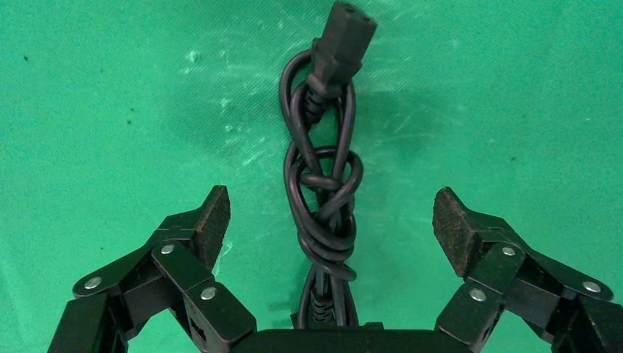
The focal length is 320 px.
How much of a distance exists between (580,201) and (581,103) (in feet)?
0.207

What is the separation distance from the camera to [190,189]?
196 mm

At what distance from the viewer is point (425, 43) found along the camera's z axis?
0.550 ft

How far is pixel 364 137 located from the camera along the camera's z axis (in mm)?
183

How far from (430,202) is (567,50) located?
108 mm

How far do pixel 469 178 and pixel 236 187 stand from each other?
5.58 inches

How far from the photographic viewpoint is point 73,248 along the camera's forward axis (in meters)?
0.210

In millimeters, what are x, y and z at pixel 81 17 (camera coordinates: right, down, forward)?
(-121, -85, 165)

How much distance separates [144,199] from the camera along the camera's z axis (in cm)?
19.8

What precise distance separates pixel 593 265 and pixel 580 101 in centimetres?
11.7

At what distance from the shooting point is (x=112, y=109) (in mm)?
180

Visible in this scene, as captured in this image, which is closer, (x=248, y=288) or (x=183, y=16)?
(x=183, y=16)

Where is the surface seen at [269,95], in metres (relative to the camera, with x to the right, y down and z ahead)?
(-0.024, -0.047, 0.178)

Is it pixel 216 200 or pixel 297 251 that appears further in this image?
pixel 297 251

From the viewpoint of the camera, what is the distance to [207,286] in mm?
89

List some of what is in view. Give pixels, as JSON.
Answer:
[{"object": "power cord", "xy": [324, 199]}]

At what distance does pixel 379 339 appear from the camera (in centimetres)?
7.0

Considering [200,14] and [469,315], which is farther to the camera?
[200,14]
